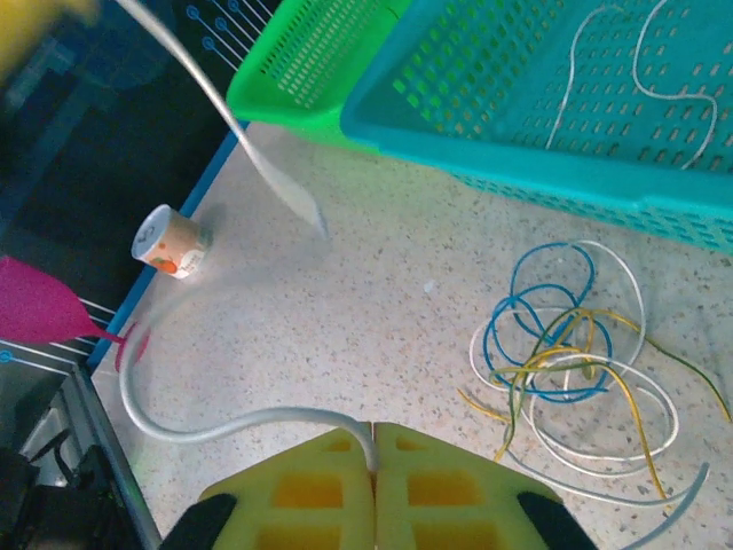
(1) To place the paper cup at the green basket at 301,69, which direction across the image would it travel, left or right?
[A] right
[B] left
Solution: [A] right
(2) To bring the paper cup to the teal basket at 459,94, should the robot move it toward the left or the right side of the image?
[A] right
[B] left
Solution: [A] right
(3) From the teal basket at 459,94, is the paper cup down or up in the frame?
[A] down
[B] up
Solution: [A] down
